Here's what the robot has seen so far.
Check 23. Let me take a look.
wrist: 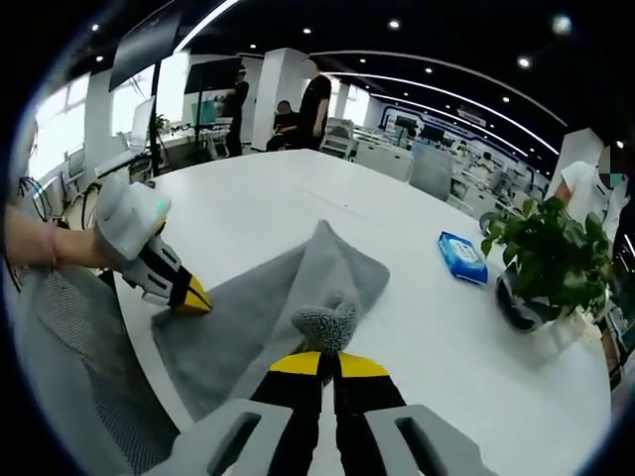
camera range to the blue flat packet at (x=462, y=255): 435 mm
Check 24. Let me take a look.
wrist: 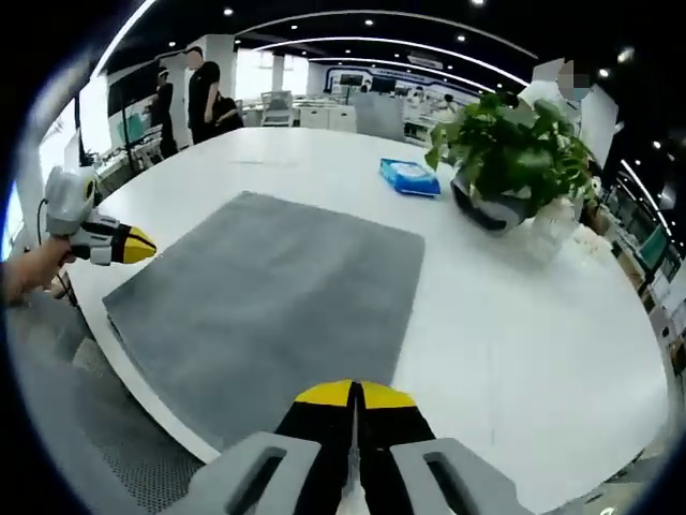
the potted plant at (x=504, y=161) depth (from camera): 280 mm
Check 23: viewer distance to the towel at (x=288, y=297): 287 mm
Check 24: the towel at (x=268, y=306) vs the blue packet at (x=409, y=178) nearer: The towel
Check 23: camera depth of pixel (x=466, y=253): 446 mm
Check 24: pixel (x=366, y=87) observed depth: 3745 mm
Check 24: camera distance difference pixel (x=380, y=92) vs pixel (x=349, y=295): 3533 mm
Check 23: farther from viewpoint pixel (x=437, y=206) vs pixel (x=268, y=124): Pixel (x=268, y=124)
